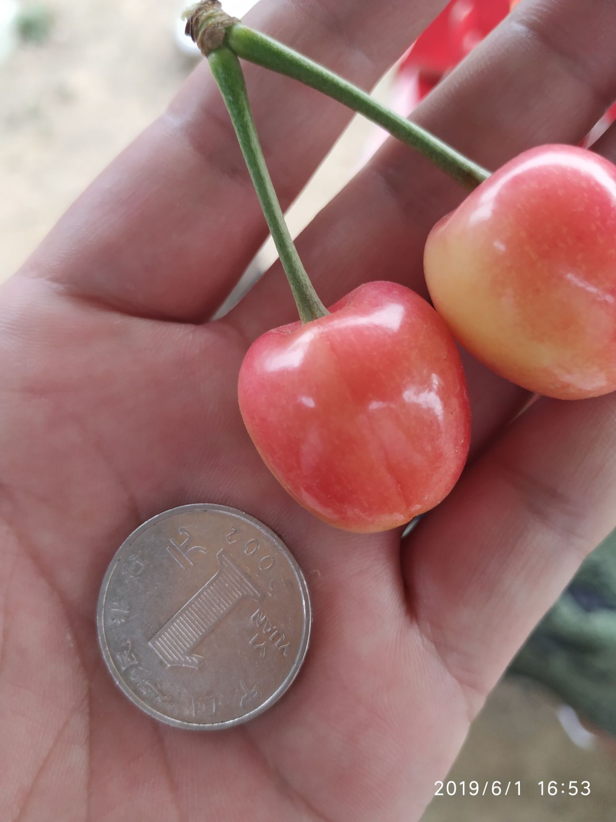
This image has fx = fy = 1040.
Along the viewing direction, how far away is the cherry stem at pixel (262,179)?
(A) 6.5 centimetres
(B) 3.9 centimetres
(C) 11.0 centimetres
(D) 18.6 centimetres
C
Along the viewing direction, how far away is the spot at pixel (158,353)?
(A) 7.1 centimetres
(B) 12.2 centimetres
B
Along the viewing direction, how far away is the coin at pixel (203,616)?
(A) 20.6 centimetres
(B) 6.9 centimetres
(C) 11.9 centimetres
C
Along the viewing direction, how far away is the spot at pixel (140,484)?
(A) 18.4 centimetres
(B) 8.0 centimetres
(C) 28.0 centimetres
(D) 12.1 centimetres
D
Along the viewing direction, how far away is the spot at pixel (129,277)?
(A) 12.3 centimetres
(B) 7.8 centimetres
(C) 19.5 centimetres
A
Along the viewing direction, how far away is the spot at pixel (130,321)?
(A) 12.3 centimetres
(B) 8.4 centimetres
A
